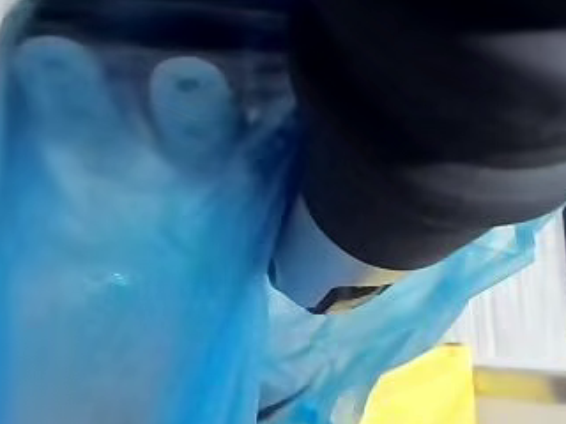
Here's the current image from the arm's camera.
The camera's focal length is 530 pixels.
Can you tell if point (x=517, y=249) is more than 80 mm away from the camera? Return JSON. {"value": true}
Tell me the distance between point (x=61, y=400) and point (x=73, y=34). In millimetres, please. Return JSON. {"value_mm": 61}
What distance separates point (x=110, y=152) from the camera in millimetres? Return JSON. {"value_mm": 89}
How far off is point (x=421, y=121) from whoever took this picture in millimetres? Return JSON. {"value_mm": 62}
How far away from the viewer does point (x=73, y=34) sit in millimetres? Return JSON. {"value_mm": 85}
Determine whether point (x=163, y=295) is located at a distance greater than 210 mm from the camera. Return JSON. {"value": false}
What's the z-distance of point (x=46, y=394) from the camera in millimetres? Return JSON. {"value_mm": 94}
